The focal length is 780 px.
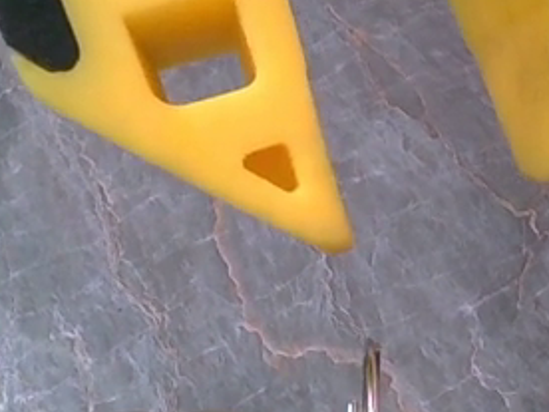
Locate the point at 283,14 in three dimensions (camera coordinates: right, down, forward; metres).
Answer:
(0.001, -0.019, 0.077)

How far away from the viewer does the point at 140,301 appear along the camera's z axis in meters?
0.308

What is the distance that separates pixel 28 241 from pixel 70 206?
22 millimetres

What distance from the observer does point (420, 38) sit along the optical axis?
1.247 feet

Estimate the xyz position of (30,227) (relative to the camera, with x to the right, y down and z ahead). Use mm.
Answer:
(-97, 9, 326)

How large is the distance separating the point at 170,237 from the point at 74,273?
0.127ft

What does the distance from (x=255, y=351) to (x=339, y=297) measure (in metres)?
0.039

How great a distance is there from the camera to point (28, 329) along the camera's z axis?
0.992ft

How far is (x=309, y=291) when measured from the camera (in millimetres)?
307

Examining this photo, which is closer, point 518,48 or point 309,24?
point 518,48

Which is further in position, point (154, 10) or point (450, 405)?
point (450, 405)

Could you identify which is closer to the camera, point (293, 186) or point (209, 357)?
point (293, 186)

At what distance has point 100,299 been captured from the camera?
30.8cm

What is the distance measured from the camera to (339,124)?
1.155 ft

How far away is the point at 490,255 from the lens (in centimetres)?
31.4

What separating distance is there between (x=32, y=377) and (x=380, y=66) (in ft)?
0.667

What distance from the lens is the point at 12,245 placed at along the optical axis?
12.70 inches

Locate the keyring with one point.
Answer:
(368, 397)
